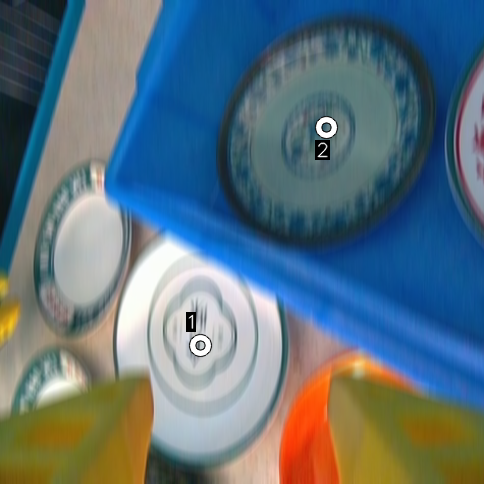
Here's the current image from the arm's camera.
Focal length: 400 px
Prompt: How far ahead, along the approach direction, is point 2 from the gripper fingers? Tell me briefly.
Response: 0.205 m ahead.

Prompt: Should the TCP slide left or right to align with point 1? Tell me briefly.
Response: Left!

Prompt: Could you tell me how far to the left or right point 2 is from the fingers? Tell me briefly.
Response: Maybe 0.060 m to the right.

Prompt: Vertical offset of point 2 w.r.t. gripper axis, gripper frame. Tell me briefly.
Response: That's 0.024 m up, gripper frame.

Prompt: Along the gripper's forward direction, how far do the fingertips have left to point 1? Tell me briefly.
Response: Looks like 0.179 m.

